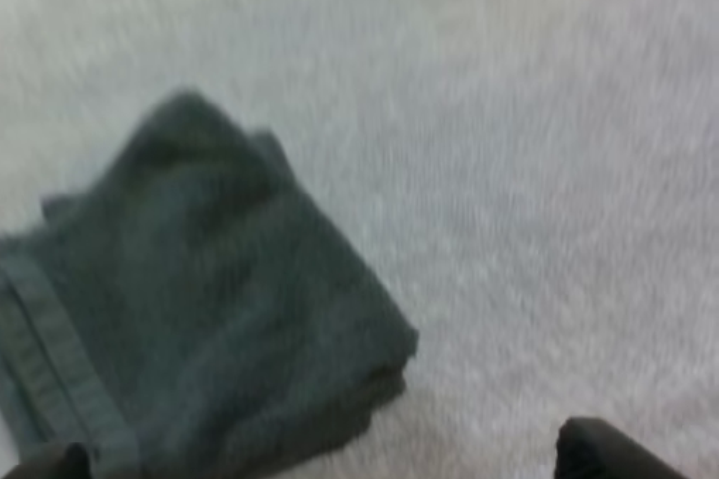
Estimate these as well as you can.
Q1. If I'm looking through this camera, how far away is the cloth at [187, 325]? Answer in a sentence.
A1. From the lens, the cloth at [187, 325] is about 34.4 centimeters away.

Q2. What's the actual width across the cloth at [187, 325]? Answer in a sentence.
A2. The breadth of the cloth at [187, 325] is about 15.6 centimeters.

